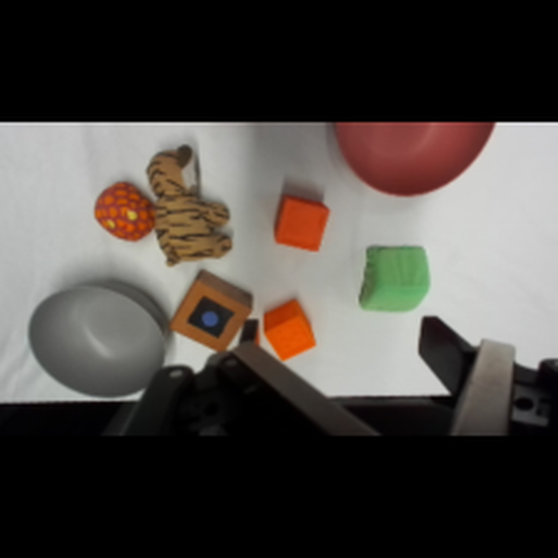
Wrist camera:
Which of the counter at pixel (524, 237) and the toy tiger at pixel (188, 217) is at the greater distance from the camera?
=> the counter
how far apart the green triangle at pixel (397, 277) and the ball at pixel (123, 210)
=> 13.9 inches
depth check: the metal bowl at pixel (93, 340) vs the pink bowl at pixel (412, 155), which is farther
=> the metal bowl
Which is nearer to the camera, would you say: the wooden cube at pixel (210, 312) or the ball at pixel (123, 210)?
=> the ball
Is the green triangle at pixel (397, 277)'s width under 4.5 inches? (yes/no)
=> yes
